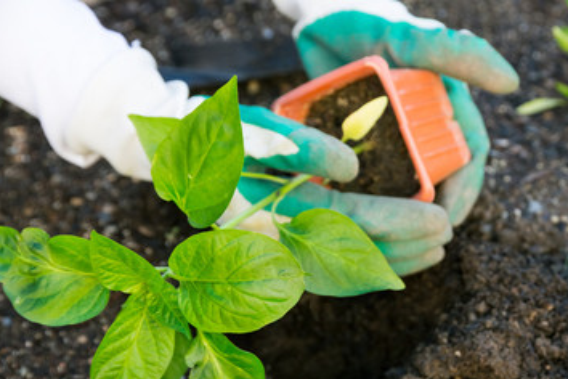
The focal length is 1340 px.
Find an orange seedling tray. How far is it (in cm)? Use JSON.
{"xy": [408, 110], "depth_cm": 89.9}
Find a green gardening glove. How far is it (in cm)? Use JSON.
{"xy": [340, 164], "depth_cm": 84.6}
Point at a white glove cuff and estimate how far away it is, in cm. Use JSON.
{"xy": [114, 110], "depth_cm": 89.5}
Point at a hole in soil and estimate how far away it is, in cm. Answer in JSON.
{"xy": [357, 331], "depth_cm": 98.7}
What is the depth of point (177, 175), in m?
0.73
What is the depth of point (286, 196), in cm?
89.1
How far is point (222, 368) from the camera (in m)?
0.77
